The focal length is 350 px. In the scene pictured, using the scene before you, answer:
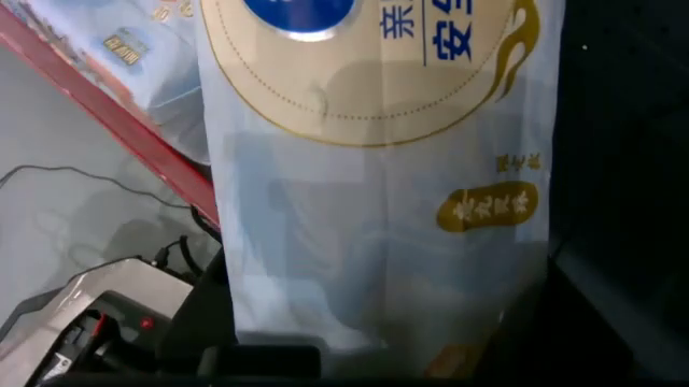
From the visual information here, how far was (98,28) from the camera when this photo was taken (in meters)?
0.17

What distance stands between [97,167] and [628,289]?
142.4cm

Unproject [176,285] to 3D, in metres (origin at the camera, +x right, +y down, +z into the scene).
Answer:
(-0.434, 0.242, 0.926)

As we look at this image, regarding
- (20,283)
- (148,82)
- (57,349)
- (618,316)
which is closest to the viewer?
(148,82)

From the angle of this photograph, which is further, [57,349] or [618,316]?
[57,349]

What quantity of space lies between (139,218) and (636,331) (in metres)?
1.29

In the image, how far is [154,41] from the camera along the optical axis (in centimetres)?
16.4

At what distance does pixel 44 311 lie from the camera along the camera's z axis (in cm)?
92.6

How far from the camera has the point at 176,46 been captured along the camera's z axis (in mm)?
164

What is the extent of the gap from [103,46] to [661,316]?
16.49 inches

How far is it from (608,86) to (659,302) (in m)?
0.18

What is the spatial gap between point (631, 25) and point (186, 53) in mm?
332

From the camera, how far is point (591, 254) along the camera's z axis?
0.955 feet

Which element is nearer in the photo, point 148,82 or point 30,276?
point 148,82

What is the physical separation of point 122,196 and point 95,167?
0.14 metres

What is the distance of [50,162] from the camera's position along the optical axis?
122.6 cm

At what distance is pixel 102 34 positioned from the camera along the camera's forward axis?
0.16 metres

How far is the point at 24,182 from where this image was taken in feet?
4.00

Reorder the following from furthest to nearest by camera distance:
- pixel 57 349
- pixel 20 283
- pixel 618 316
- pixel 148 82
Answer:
1. pixel 20 283
2. pixel 57 349
3. pixel 618 316
4. pixel 148 82

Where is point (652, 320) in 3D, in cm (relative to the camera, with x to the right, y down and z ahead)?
(24.8, 10.2, 28.2)

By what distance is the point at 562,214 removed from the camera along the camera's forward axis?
0.30 meters

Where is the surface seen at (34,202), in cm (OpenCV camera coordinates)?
(-105.2, 3.3, 121.3)

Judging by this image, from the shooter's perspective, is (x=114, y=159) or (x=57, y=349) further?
(x=114, y=159)
